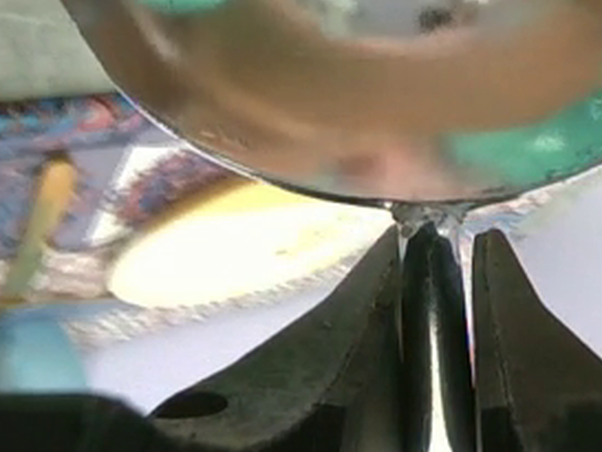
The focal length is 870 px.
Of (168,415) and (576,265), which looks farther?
(576,265)

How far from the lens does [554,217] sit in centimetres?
88.4

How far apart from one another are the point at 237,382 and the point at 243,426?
0.039 metres

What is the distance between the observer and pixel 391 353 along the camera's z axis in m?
0.088

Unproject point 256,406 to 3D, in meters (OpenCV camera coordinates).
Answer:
(-0.003, 0.014, 0.074)

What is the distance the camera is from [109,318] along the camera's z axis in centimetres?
67.8

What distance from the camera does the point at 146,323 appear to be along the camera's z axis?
72.9cm

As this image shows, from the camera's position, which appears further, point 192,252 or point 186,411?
point 192,252

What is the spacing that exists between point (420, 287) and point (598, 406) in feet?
0.266

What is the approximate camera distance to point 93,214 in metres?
0.497

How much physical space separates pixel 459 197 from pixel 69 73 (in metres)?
0.272

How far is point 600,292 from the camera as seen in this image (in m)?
0.851

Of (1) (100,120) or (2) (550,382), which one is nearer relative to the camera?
(2) (550,382)

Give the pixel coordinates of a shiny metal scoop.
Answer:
(413,23)

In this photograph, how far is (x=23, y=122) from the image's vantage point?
0.371 m

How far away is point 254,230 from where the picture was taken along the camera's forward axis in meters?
0.582

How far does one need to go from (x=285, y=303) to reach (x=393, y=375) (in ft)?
2.433

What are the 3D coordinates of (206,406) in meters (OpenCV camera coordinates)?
(-0.007, 0.014, 0.071)
